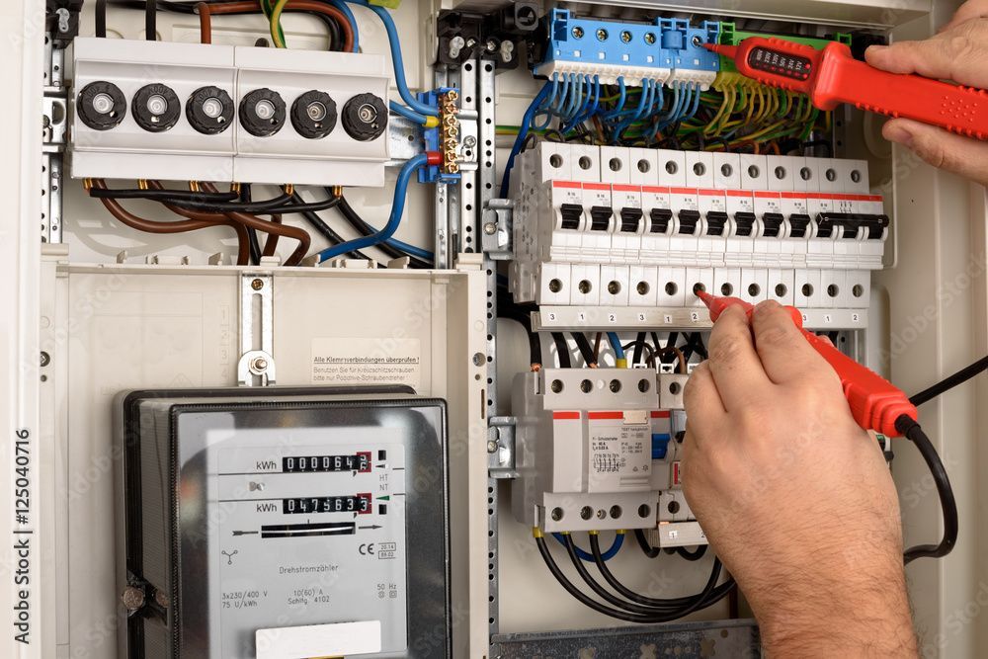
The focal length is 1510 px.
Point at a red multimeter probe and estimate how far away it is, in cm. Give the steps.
Position in the image: (851, 373)
Edge pixels: (699, 290), (914, 419)
Size in pixels = √((914 − 699)² + (419 − 290)²) = 251 px
Actual size ≈ 14.6 cm
Depth = focal length × actual size / size in pixels = 1510 × 14.6 / 251 = 87.8 cm
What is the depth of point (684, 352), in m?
1.116
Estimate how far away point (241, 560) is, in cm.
87.0
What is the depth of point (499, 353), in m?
1.089
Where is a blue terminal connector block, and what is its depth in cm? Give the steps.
Position in the image: (629, 50)
Edge pixels: (546, 48), (718, 58)
Size in pixels = √((718 − 546)² + (58 − 48)²) = 172 px
Actual size ≈ 11.7 cm
Depth = focal length × actual size / size in pixels = 1510 × 11.7 / 172 = 102.7 cm
